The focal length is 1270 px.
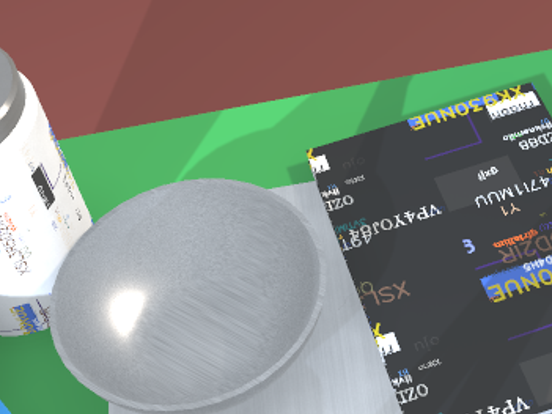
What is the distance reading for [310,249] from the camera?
2.067 feet

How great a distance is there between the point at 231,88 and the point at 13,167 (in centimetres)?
107.2

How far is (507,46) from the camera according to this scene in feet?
5.32

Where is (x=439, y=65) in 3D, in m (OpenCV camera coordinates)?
(0.210, -0.183, 1.618)

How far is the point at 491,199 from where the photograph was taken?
2.194 ft

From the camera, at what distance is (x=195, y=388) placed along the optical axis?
2.079ft

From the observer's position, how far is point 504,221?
0.66m

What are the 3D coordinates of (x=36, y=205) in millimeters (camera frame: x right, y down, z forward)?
(-112, -1, 613)

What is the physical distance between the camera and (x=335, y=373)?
2.068ft

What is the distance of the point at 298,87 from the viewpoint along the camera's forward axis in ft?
5.36

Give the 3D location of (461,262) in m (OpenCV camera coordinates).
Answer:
(0.095, 0.028, 0.647)

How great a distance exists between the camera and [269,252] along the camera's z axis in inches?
25.99

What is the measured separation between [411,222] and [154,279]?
0.451ft

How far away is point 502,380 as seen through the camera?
0.60 meters
